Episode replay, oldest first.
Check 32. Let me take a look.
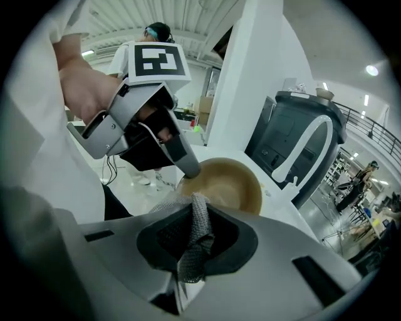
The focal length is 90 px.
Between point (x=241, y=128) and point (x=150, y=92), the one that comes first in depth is point (x=150, y=92).
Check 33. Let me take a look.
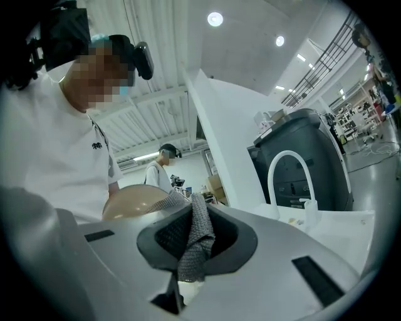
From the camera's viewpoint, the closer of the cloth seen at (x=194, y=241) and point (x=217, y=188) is the cloth seen at (x=194, y=241).
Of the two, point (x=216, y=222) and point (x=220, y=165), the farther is point (x=220, y=165).
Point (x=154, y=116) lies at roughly 2005 mm from the camera.
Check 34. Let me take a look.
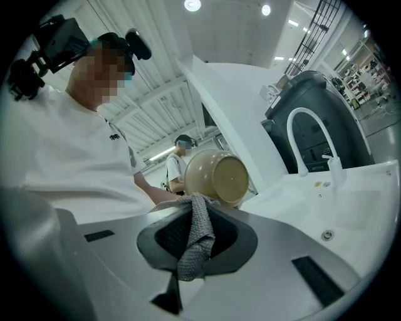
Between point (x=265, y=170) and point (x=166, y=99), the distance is 2126 mm.
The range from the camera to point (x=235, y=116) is 710 mm.
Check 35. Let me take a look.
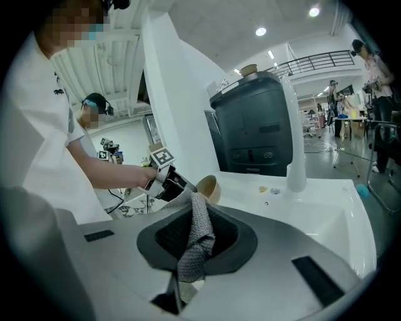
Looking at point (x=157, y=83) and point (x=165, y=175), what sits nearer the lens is point (x=165, y=175).
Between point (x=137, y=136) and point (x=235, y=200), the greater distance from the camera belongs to point (x=137, y=136).
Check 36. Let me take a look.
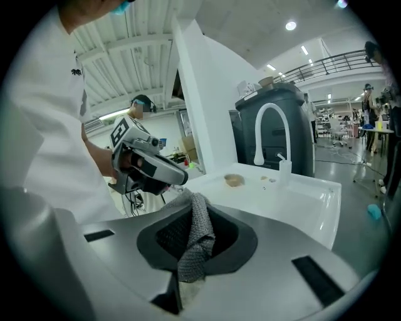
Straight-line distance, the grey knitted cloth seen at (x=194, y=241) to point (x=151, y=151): 172 mm.
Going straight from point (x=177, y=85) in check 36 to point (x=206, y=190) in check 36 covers 2842 mm.
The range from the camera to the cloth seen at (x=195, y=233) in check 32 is 71 mm.
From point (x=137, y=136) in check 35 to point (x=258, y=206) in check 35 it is 3482 mm.
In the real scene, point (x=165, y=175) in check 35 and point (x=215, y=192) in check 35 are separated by 150 mm, point to point.
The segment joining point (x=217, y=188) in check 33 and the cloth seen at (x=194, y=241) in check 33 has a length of 1760 mm.
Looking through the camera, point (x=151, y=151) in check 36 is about 181 mm away.
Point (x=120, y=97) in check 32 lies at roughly 61 mm from the camera.
